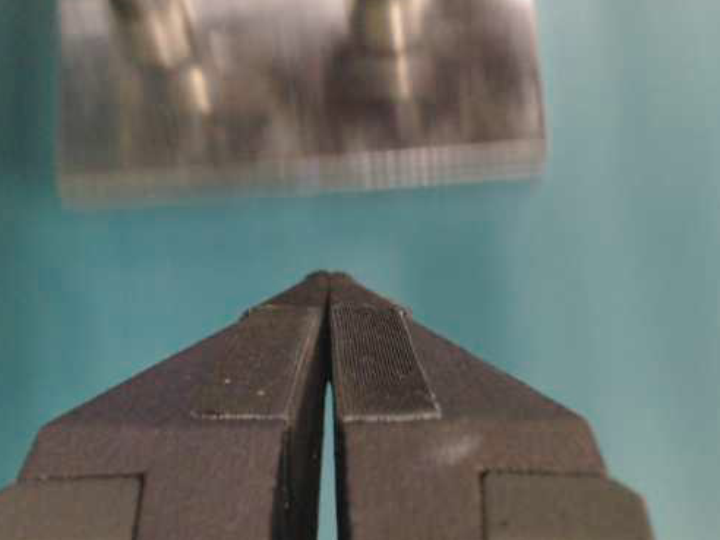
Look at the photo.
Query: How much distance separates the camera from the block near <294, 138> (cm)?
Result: 28.0
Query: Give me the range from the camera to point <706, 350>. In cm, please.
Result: 28.3
